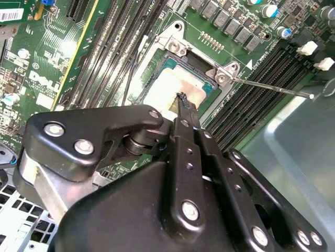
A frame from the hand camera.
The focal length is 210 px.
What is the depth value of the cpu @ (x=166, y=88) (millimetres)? approximately 173mm
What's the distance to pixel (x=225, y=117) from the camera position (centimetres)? approximately 19.4cm
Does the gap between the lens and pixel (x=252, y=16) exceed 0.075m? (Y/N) Y
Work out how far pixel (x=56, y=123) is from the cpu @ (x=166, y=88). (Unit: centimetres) approximately 10.9cm
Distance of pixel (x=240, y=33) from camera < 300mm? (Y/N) Y
